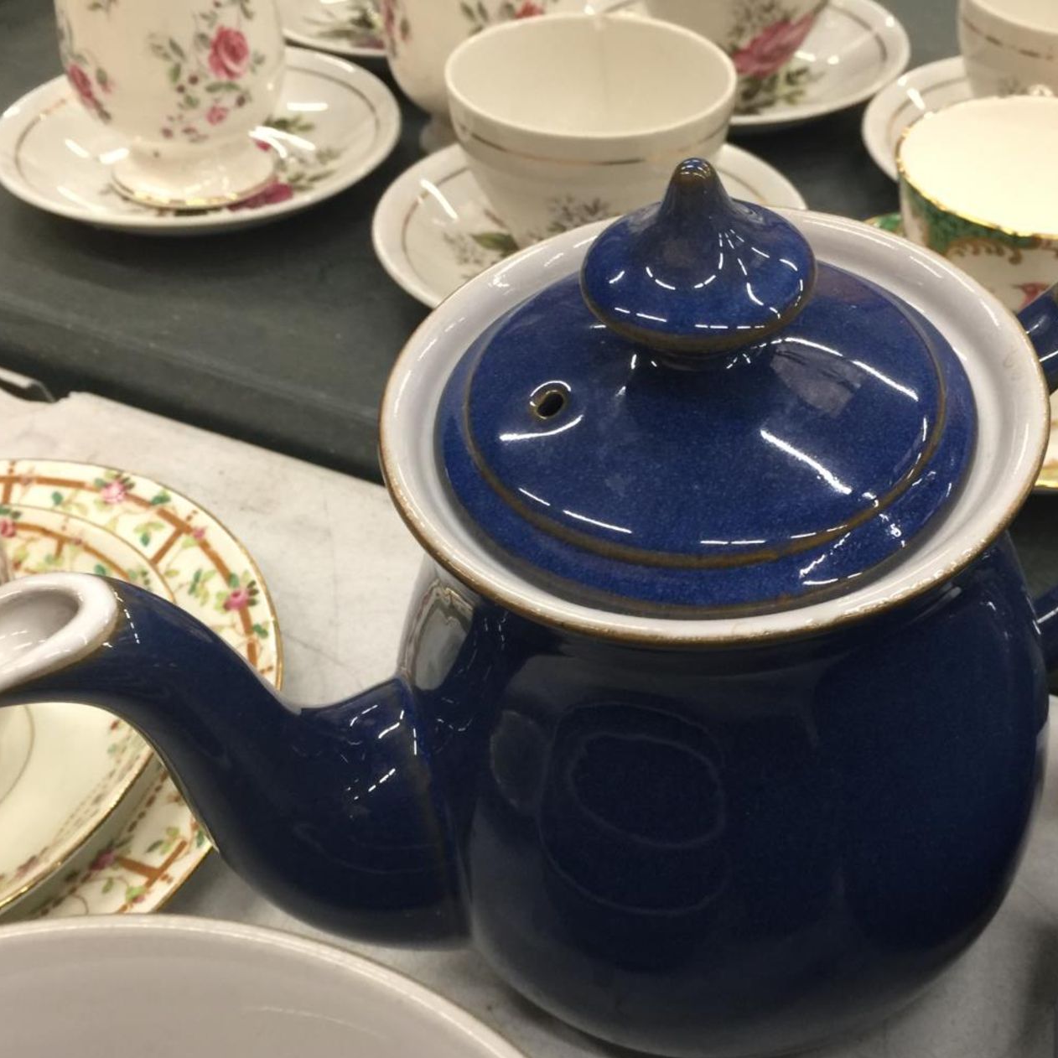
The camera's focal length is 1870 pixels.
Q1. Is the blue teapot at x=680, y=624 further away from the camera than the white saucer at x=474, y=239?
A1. No

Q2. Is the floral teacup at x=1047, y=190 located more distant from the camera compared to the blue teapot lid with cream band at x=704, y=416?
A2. Yes

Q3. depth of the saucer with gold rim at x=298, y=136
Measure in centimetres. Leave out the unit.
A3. 65.3

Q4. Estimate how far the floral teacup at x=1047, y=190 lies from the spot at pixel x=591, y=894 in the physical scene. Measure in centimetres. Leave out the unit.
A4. 29.8

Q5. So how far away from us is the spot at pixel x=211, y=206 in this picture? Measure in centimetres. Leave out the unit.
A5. 60.8

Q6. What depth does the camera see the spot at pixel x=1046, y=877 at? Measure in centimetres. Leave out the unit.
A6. 44.2

